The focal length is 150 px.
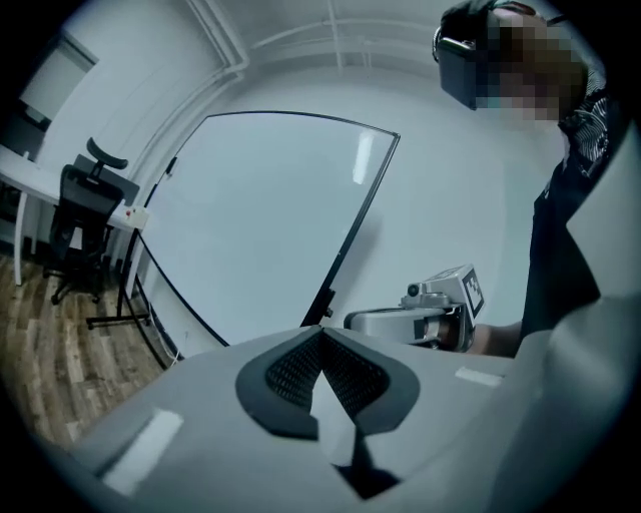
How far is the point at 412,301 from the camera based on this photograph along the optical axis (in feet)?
0.674

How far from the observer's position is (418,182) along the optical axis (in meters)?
0.701

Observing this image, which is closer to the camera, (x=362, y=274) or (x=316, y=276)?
(x=316, y=276)

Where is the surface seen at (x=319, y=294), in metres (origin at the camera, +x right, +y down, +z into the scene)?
(0.000, 0.102, 0.402)

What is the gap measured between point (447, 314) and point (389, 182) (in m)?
0.793

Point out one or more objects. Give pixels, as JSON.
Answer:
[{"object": "whiteboard", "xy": [269, 220]}]

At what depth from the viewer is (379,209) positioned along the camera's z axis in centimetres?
72.8

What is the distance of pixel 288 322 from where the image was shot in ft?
1.319

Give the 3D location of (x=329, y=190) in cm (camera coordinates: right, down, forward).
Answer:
(2.8, -20.4, 44.8)

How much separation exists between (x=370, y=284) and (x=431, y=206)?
52.4cm

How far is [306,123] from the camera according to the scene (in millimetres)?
520

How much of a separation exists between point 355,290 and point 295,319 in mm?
368

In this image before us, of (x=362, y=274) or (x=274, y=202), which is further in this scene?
(x=362, y=274)

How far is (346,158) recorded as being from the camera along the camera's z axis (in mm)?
460

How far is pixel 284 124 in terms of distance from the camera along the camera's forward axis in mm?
538

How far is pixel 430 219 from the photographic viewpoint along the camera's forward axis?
0.663 m

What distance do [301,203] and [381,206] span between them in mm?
470
